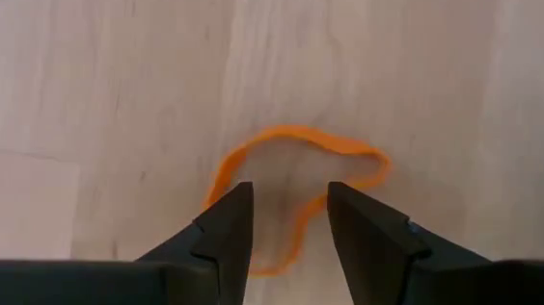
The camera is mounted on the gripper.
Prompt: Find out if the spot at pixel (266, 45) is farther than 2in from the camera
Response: yes

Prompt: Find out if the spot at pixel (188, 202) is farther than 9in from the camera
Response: no

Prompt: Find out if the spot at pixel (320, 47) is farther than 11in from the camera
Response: no

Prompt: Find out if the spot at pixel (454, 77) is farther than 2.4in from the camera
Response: yes

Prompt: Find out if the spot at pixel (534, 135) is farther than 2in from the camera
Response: yes

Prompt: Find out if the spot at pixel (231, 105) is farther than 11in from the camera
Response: no

